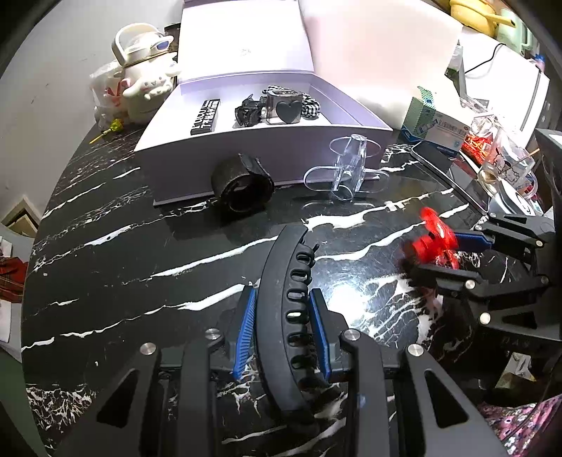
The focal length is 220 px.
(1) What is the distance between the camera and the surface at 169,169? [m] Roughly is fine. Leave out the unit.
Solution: 0.15
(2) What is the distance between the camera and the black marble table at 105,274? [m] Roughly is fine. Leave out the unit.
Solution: 0.13
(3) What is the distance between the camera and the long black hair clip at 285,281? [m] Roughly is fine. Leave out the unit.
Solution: 0.12
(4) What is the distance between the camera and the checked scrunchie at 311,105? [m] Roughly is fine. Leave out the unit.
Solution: 0.26
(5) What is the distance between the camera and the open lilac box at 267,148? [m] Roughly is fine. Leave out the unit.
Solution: 0.16
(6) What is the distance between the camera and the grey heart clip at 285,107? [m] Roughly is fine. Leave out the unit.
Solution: 0.23
